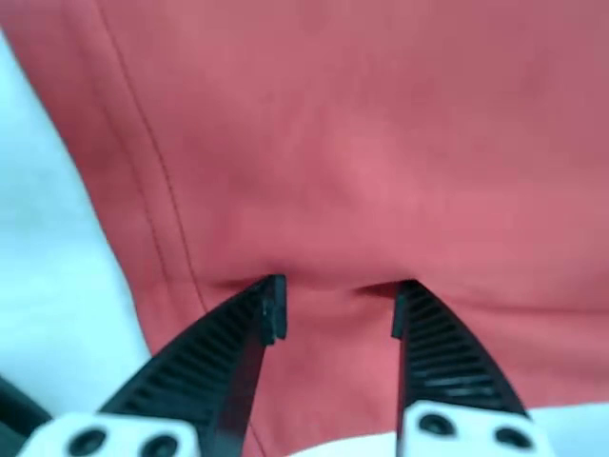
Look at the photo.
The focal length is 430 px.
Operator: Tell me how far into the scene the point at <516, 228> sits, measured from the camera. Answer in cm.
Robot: 12.3 cm.
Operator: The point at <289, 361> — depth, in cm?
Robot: 14.9 cm.
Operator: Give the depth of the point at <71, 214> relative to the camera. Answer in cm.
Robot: 11.9 cm.
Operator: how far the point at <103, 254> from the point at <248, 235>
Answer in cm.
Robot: 4.4 cm.
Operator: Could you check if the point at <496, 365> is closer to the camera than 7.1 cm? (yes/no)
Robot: No.
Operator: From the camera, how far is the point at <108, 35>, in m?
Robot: 0.094 m.
